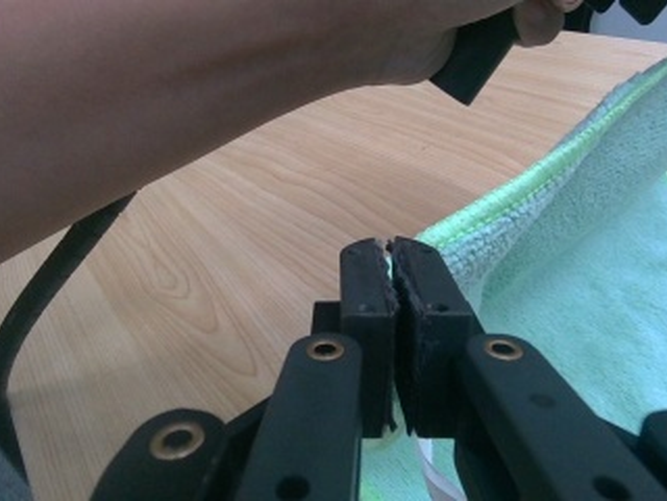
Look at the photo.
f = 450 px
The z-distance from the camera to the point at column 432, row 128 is 377 mm.
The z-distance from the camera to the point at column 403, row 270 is 91 mm.
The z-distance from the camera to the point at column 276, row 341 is 232 mm.
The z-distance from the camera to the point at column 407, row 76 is 163 mm.
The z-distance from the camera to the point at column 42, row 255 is 326 mm.
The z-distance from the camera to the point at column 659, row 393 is 177 mm.
